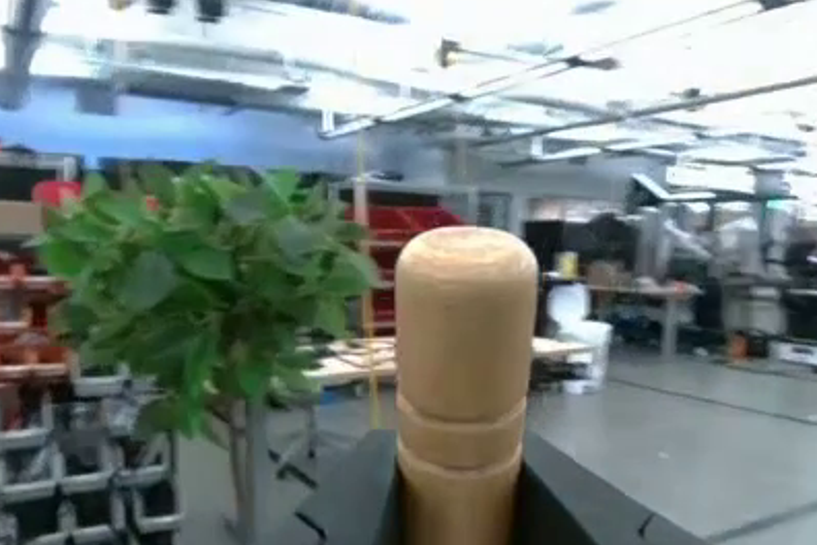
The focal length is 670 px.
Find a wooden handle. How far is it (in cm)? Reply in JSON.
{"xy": [467, 267], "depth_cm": 7.8}
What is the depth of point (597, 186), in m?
5.823
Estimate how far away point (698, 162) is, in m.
5.613
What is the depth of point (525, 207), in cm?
577.2
